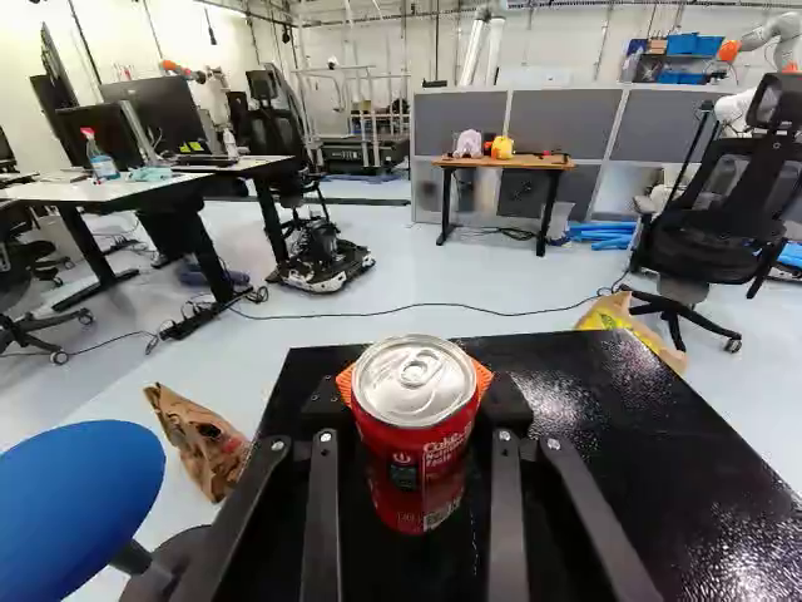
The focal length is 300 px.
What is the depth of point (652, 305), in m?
1.66
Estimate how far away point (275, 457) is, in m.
0.12
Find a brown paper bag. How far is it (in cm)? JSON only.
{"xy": [213, 448], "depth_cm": 86.0}
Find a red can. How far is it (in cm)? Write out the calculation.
Position in the image: (414, 381)
Endpoints: (415, 335), (415, 489)
Size in pixels = 489 − 335 = 154 px
Actual size ≈ 7.3 cm
Depth = focal length × actual size ÷ size in pixels = 300 × 7.3 ÷ 154 = 14.2 cm
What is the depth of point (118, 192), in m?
1.28
